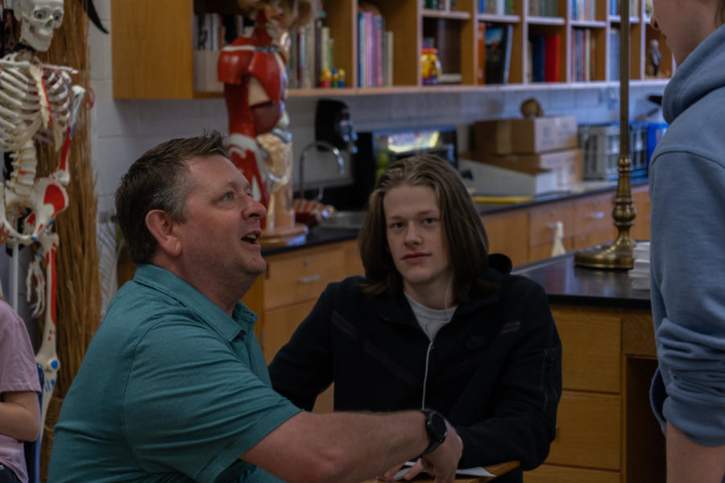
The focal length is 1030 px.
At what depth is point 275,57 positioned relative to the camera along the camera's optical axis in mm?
3771

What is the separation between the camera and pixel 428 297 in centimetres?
213

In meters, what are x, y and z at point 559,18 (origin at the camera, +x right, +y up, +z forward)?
(1.18, 1.33, 6.18)

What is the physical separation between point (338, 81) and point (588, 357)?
2.23 m

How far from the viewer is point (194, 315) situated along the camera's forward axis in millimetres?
1453

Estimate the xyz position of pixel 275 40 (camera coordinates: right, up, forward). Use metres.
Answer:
(-0.32, 0.74, 3.81)

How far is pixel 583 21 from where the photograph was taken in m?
6.37

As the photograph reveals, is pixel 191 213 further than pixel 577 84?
No

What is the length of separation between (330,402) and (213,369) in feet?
8.67

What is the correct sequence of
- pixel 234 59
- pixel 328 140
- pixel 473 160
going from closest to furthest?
pixel 234 59, pixel 328 140, pixel 473 160

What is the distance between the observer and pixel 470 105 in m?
6.12

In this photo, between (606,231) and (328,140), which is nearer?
(328,140)

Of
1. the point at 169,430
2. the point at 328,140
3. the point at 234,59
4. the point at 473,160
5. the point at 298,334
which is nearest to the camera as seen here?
the point at 169,430

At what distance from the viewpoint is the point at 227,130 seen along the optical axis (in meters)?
4.49

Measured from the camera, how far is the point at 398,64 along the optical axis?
5023mm

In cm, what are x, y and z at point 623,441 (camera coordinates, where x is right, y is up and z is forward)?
(65, -50, 260)

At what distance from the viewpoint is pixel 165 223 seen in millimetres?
1525

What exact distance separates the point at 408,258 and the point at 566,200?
3.65 m

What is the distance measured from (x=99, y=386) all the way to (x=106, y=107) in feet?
8.81

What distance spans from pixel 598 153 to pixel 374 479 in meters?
5.08

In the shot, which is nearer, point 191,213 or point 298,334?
point 191,213

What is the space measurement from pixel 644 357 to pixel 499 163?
3430 millimetres

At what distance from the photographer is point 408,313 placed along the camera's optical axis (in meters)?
2.10
